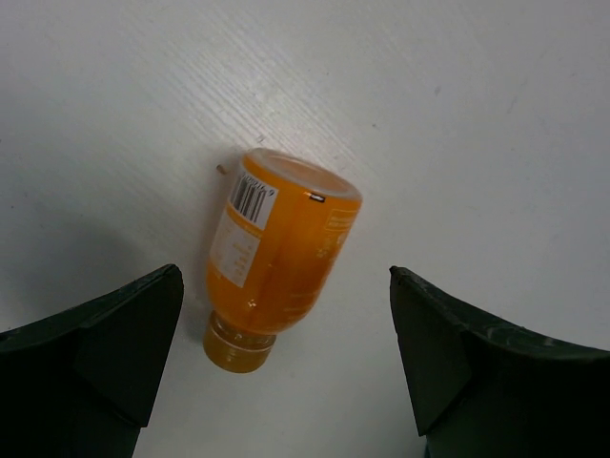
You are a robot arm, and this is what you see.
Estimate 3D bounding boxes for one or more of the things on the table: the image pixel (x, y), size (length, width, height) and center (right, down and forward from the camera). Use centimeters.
orange bottle: [285, 221]; [11.8, 5.5, 7.4]; [-2.4, 2.0, 19.6] cm

